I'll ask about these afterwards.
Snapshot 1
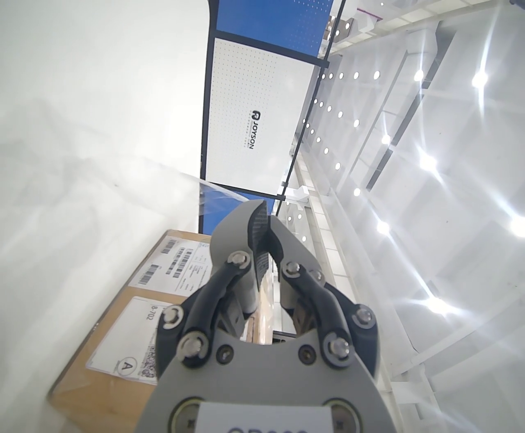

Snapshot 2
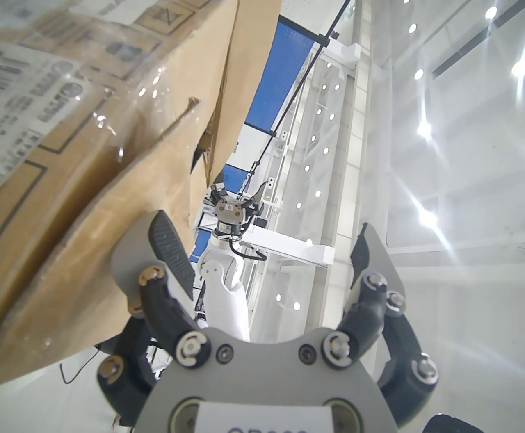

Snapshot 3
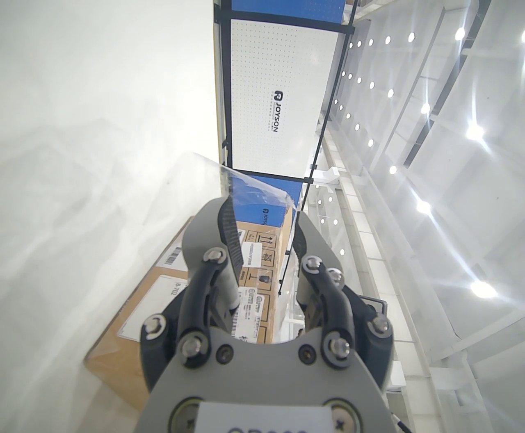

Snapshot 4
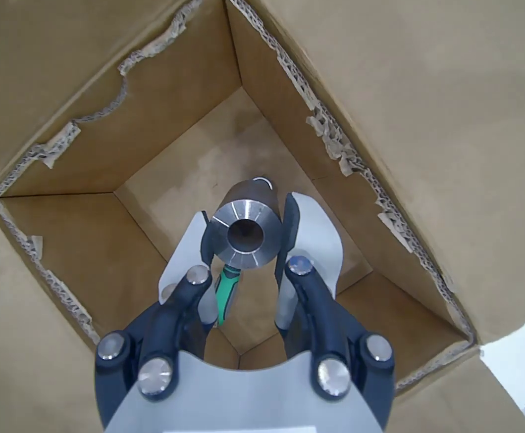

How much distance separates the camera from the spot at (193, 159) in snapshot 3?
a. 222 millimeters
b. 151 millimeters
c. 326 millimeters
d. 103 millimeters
c. 326 millimeters

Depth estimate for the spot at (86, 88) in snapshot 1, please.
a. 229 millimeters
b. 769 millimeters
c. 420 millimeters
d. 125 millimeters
d. 125 millimeters

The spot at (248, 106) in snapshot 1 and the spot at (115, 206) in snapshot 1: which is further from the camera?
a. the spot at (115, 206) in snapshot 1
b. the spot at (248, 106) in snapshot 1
b. the spot at (248, 106) in snapshot 1

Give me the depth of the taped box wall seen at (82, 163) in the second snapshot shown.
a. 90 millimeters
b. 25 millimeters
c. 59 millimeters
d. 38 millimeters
c. 59 millimeters

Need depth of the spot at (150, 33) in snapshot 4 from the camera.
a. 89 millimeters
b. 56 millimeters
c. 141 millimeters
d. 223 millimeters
c. 141 millimeters

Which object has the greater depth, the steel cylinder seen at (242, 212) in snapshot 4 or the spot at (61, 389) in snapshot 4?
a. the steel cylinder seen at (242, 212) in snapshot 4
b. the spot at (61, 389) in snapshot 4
b. the spot at (61, 389) in snapshot 4

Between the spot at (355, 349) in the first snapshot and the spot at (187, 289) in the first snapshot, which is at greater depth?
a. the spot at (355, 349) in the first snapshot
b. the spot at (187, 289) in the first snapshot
b. the spot at (187, 289) in the first snapshot

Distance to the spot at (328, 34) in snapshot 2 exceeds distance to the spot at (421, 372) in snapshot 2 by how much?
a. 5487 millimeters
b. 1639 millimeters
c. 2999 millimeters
b. 1639 millimeters

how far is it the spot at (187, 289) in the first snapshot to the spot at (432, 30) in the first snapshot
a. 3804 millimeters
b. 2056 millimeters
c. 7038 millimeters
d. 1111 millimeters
c. 7038 millimeters

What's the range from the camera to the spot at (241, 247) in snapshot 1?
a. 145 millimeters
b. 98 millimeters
b. 98 millimeters

